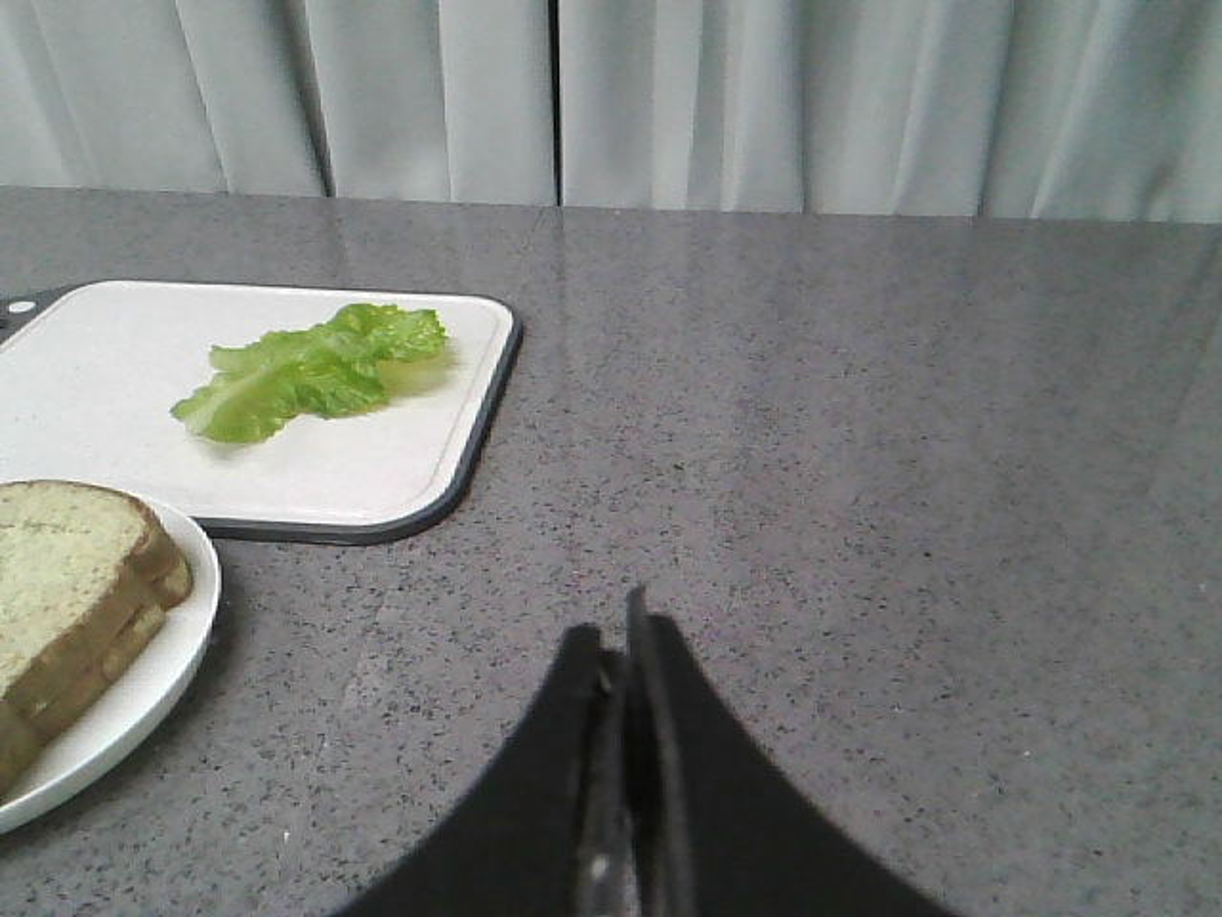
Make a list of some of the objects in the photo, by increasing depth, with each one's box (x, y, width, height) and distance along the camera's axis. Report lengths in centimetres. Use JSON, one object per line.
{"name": "white plate", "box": [0, 495, 220, 338], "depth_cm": 36.0}
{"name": "green lettuce leaf", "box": [172, 304, 275, 139], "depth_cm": 52.1}
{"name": "white cutting board", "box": [0, 281, 521, 262], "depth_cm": 54.2}

